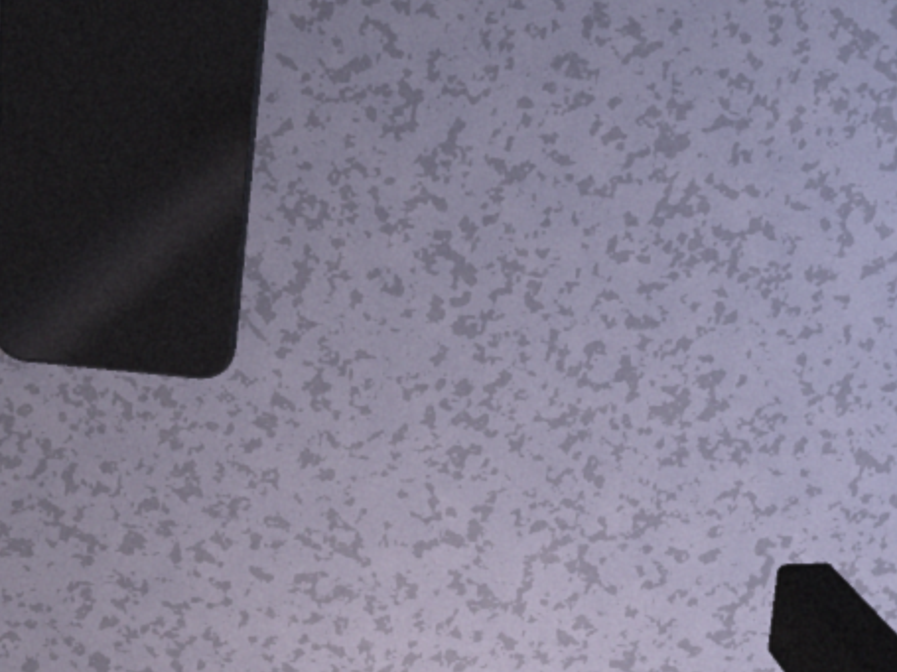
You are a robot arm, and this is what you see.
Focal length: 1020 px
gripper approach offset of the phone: 199 mm
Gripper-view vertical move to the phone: Up
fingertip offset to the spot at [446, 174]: Right: 48 mm, up: 15 mm, forward: 205 mm
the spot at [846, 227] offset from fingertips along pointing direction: 202 mm
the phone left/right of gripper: Left
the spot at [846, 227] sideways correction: Right: 173 mm
